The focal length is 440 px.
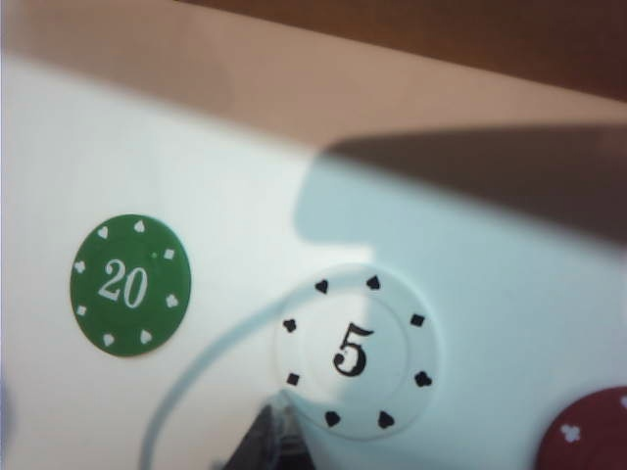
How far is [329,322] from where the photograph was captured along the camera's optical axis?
0.345 feet

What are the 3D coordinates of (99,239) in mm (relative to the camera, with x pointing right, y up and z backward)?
(-63, -2, -128)

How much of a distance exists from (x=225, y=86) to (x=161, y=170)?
0.029 meters

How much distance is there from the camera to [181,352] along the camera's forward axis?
0.118m

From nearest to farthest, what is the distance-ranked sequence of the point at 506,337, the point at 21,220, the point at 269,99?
1. the point at 506,337
2. the point at 269,99
3. the point at 21,220

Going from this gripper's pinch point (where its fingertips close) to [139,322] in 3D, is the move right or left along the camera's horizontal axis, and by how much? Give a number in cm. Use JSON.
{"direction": "left", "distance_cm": 4.0}

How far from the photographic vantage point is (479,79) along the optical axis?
0.098 m

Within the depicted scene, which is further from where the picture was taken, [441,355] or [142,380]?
[142,380]

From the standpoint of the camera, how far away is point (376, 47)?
10.6 centimetres

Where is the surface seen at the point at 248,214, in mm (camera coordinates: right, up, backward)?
(-18, 5, -114)

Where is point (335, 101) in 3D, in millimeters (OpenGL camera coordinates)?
(4, 32, -109)

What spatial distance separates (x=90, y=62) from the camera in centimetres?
13.5

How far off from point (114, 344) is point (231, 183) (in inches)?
2.19

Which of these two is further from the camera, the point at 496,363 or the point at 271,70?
the point at 271,70

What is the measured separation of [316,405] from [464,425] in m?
0.033

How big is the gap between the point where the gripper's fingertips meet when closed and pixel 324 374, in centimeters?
1.4

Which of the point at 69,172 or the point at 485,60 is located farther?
the point at 69,172

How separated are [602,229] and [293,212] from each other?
6.6cm

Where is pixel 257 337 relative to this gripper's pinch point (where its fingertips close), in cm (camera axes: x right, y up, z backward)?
(-0.7, 1.1, -1.5)

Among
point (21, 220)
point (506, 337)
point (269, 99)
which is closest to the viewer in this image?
point (506, 337)

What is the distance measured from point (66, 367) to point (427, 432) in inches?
4.02

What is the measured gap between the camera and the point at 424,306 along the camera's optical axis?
0.324ft

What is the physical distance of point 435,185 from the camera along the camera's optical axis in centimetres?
10.0

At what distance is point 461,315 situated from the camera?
0.096m

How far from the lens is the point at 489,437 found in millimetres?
93

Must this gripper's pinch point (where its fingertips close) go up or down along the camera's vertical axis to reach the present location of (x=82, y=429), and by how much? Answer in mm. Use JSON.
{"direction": "down", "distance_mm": 18}
